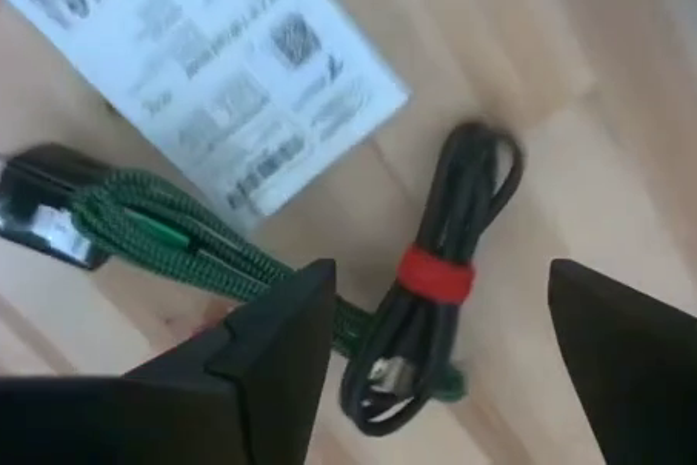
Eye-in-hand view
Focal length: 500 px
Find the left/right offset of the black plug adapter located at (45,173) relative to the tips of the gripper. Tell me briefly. My estimate is 0.130 m to the left.
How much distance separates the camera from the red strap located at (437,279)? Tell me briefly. Approximately 0.179 m.
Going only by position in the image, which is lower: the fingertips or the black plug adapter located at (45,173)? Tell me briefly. The fingertips are lower in the image.
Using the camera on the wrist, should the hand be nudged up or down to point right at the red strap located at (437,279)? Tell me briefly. Shift down, then it points at the red strap located at (437,279).
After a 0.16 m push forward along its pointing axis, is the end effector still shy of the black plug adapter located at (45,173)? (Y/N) N
